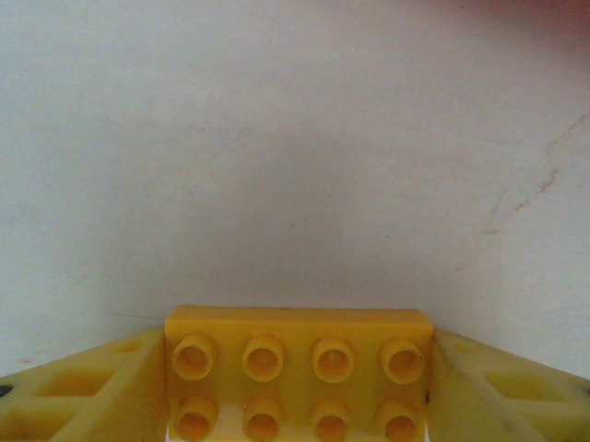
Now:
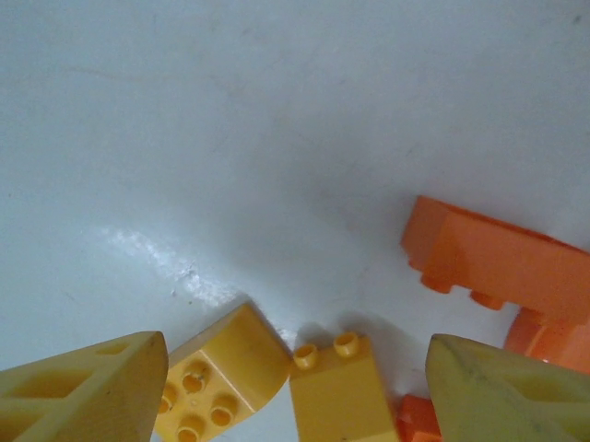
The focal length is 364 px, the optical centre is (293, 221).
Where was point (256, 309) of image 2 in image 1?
out of view
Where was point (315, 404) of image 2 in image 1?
out of view
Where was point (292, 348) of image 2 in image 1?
out of view
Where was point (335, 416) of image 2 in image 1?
out of view
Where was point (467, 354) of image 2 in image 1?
on the gripper
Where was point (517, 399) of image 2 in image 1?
on the gripper
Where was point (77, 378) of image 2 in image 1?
on the gripper
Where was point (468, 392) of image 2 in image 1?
on the gripper
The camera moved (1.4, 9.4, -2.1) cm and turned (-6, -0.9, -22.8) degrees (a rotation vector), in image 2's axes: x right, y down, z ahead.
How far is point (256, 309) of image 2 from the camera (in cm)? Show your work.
Same point in image 1: out of view, so can't triangulate
Estimated depth ~ 14.1 cm
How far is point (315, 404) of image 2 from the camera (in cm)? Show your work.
Same point in image 1: out of view, so can't triangulate
Estimated depth ~ 12.2 cm
